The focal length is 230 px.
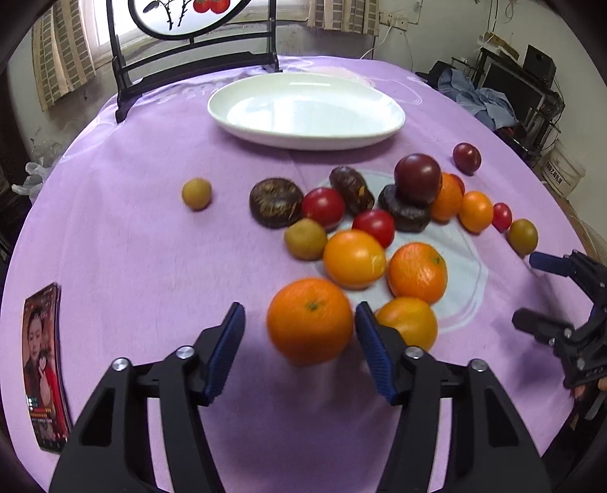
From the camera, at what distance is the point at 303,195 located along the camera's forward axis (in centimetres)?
17.6

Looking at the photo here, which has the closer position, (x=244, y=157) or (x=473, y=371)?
(x=473, y=371)

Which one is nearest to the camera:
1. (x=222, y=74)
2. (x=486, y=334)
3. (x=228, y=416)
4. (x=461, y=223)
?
(x=228, y=416)

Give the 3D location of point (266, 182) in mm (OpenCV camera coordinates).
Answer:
(-25, -51, 172)

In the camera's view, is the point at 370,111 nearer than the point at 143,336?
No

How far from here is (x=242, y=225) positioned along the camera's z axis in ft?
0.568

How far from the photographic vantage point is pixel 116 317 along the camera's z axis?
124mm

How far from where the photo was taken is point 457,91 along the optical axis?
0.760 m

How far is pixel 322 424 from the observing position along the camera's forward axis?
10.1cm

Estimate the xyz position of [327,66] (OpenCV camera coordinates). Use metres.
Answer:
(0.067, -0.434, 0.426)

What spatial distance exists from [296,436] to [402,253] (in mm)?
123

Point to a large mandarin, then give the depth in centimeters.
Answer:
(309, 321), 10.1 centimeters

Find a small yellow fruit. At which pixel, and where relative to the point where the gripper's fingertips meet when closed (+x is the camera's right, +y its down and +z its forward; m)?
(196, 193), offset (-0.081, -0.079, 0.038)

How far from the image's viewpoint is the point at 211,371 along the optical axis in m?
0.064

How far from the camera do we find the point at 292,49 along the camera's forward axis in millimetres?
812

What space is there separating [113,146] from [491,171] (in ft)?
1.876

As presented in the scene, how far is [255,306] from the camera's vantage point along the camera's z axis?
0.139m

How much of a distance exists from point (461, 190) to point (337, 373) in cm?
19.6

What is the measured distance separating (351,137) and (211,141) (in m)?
0.159

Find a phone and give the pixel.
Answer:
[44, 376]

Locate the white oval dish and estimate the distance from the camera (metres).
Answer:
(304, 142), 0.193 metres
